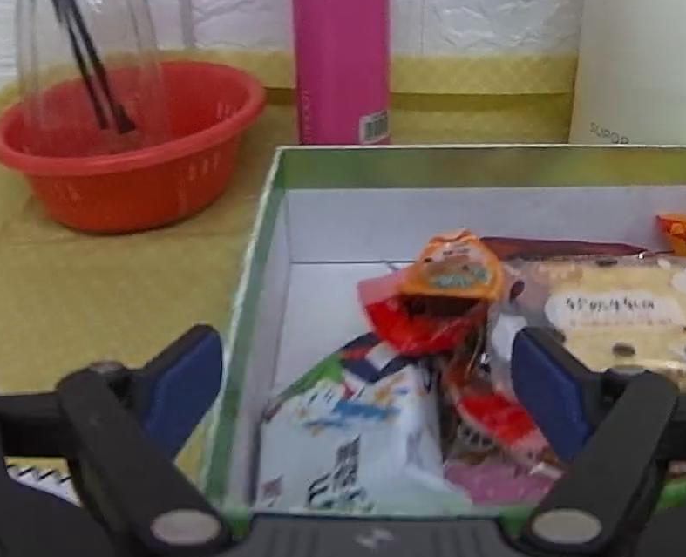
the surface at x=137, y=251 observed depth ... 14.4in
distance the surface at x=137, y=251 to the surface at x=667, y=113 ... 13.2in
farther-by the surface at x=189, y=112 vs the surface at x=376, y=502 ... 11.4in
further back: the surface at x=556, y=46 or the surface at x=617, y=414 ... The surface at x=556, y=46
